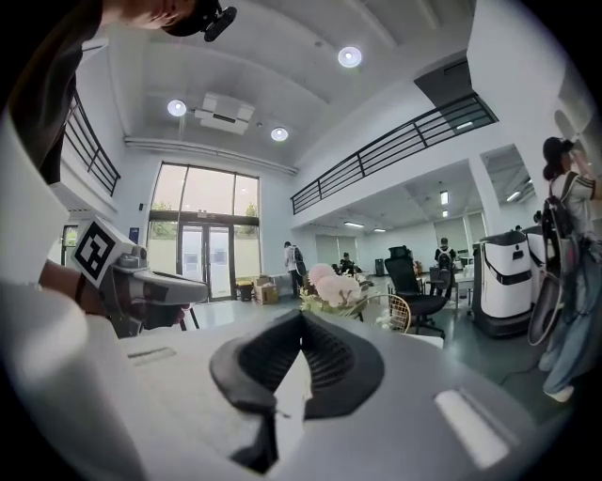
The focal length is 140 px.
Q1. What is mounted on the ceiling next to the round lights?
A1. A white rectangular unit that looks like an air conditioner is mounted on the ceiling next to the round lights.

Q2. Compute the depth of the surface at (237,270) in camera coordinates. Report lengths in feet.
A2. 14.9ft

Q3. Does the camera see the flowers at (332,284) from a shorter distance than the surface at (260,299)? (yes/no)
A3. yes

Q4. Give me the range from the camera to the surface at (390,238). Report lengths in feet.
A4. 21.2ft

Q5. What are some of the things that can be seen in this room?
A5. The room has glass doors, an upper walkway with a railing, round ceiling lights, cardboard boxes, flowers, an office chair and several people.

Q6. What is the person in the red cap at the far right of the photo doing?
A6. The cap on the person at the far right is black, not red, and they are holding a hand up near their face.

